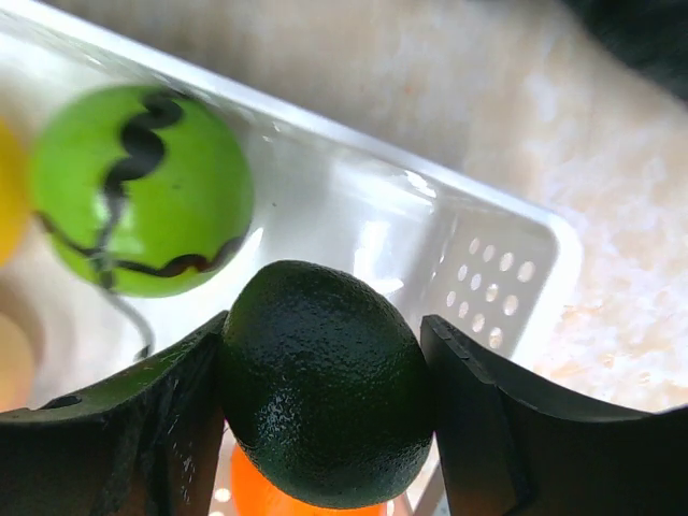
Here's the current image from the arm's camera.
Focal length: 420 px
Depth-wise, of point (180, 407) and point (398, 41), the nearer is point (180, 407).
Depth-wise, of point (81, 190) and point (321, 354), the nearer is point (321, 354).
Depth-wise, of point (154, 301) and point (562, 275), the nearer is point (562, 275).
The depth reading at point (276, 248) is 22 cm.
